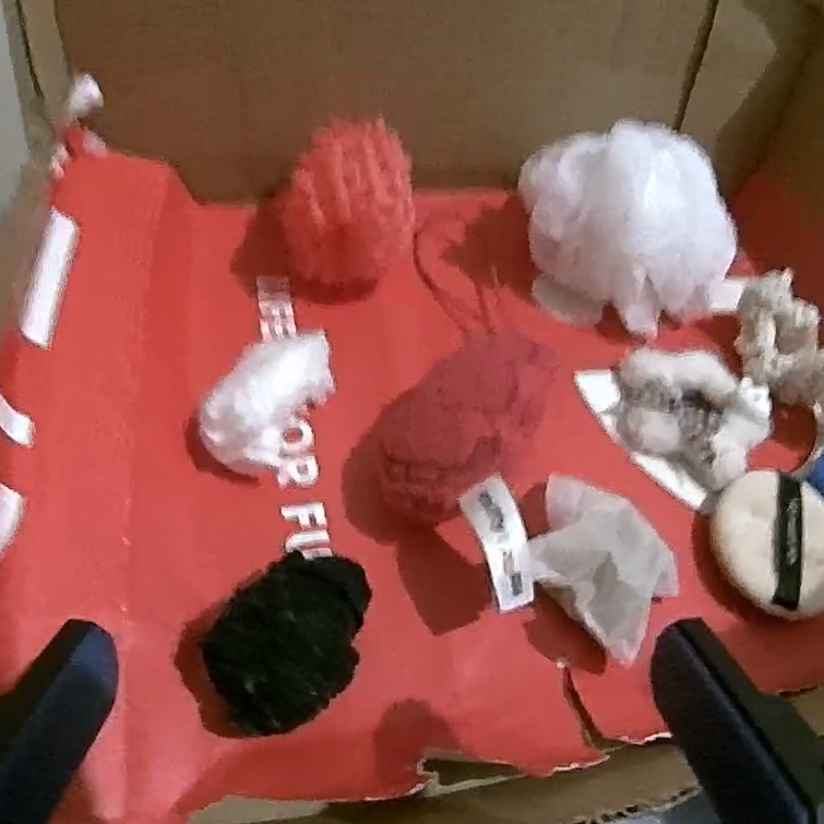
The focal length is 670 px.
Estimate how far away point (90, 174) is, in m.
0.233
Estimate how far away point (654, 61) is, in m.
0.257
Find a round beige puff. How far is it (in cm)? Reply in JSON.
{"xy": [779, 542], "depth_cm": 18.7}
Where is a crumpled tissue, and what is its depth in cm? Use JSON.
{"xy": [605, 564], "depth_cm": 17.2}
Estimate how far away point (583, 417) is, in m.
0.228
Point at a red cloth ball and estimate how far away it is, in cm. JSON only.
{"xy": [457, 422], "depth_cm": 18.1}
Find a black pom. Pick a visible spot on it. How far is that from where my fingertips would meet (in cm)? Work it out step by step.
Where the fingertips would meet: pixel (381, 611), depth ≈ 13.1 cm
Black pom: pixel (286, 646), depth ≈ 14.4 cm
Ahead = object depth - fingertip depth = 14.4 - 13.1 = 1.3 cm
Right of the fingertips ≈ -2.1 cm
Down from the fingertips ≈ 1.2 cm
Straight-line distance = √(ahead² + right² + down²) = √(1.3² + (-2.1)² + 1.2²) = 2.7 cm
